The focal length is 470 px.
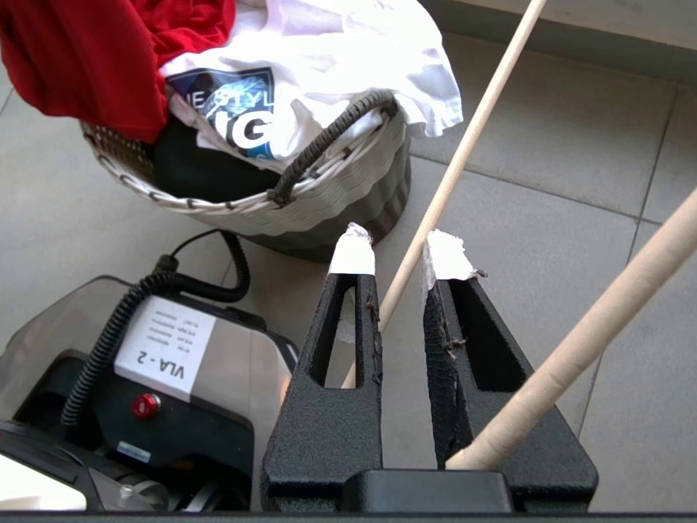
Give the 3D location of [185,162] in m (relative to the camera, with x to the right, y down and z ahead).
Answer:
(-0.171, -0.104, 0.496)

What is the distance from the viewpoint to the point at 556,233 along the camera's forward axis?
2.408ft

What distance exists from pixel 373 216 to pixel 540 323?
310 millimetres

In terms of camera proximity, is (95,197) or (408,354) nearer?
(408,354)

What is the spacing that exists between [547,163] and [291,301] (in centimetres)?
47.6

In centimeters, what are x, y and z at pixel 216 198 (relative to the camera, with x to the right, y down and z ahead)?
(-13.2, -6.3, 47.5)

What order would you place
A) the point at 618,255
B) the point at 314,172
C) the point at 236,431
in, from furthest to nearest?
the point at 618,255, the point at 236,431, the point at 314,172

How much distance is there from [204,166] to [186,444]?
30.5 cm

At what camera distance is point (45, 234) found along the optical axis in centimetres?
90.7

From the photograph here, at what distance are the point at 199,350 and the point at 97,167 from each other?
22.67 inches

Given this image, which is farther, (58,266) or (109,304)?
(58,266)

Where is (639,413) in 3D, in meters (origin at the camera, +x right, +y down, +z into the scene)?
(0.418, 0.219, 0.662)

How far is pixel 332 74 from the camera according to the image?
0.429 meters

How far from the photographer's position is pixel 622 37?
703 millimetres

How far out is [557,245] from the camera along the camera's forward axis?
0.730 meters

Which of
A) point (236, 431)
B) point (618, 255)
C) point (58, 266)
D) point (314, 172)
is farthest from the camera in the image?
point (58, 266)

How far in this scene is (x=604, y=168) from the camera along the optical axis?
29.14 inches

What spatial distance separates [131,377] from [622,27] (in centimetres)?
82.7

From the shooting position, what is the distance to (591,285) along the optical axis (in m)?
0.708

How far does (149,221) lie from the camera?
870mm

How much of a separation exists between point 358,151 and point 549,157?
0.457 m

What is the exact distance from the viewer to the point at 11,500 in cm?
27.3

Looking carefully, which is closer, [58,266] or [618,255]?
[618,255]
